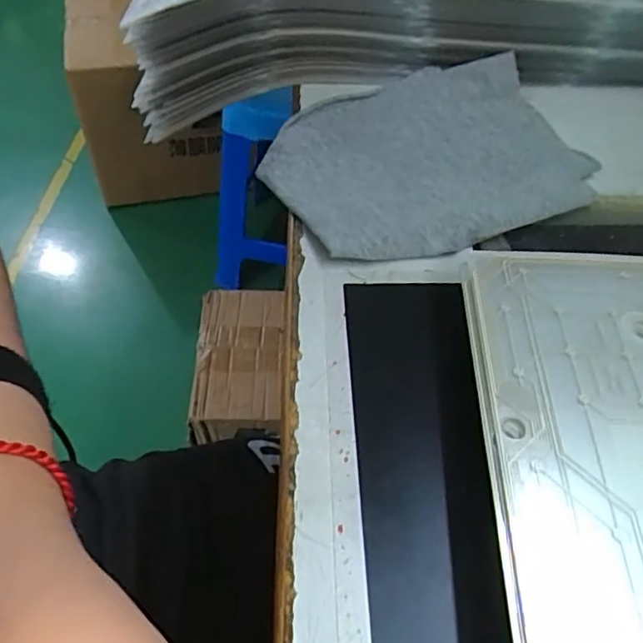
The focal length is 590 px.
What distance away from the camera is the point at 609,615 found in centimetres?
14.7

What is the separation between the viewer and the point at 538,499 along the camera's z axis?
6.48 inches

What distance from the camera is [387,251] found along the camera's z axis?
25.8 centimetres

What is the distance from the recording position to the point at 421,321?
0.251 metres

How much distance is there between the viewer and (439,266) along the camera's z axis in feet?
0.863

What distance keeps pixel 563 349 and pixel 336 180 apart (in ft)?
0.453

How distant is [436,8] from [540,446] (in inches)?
10.38

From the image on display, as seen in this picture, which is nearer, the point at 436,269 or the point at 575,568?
the point at 575,568

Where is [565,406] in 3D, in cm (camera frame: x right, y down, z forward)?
(7.8, 2.7, 18.7)

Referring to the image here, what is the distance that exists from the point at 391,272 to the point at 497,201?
0.068 meters

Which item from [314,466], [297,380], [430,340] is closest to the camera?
[314,466]

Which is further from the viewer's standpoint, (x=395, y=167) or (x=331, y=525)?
(x=395, y=167)

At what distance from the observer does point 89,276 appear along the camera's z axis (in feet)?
5.024

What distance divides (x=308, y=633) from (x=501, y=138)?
0.867 feet

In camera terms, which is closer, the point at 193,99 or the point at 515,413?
the point at 515,413

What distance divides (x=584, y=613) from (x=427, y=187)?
0.200 m

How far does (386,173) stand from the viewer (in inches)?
11.61

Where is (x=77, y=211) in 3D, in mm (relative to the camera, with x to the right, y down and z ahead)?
(-664, -301, 1605)

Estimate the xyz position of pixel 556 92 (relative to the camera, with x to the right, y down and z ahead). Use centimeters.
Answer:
(14.9, -14.5, 37.2)

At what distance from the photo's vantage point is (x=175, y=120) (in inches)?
15.09

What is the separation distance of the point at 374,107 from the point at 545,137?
3.81 inches

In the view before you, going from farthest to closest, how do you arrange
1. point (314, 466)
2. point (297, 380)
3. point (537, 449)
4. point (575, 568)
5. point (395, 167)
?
point (395, 167) → point (297, 380) → point (314, 466) → point (537, 449) → point (575, 568)

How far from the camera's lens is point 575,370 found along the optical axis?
19.5 centimetres
